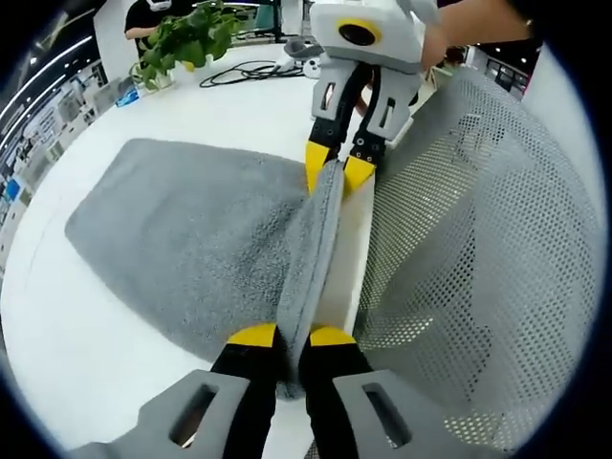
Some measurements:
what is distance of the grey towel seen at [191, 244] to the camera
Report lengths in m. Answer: It's roughly 0.147 metres from the lens.
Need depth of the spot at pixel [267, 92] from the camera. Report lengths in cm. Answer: Roughly 34.5 centimetres from the viewpoint.
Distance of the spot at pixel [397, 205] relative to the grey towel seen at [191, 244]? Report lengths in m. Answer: Around 0.182 metres.
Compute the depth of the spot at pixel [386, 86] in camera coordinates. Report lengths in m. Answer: It's 0.112 metres away.
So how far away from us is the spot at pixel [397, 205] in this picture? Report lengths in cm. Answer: Somewhere near 17.2 centimetres.
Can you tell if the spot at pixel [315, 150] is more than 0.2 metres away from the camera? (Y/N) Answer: N.
